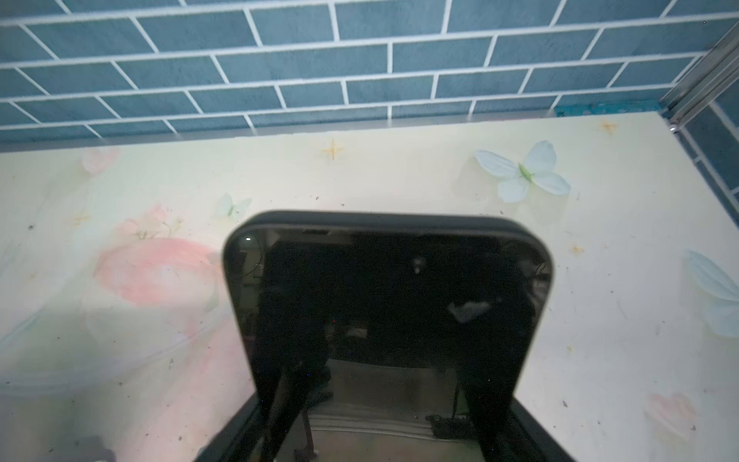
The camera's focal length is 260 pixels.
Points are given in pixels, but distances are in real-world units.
Distance (pixel (344, 42), pixel (210, 54)):
16.3 cm
direct distance pixel (199, 97)–pixel (503, 60):
41.2 cm
camera-to-pixel (344, 42) distance:
30.9 cm
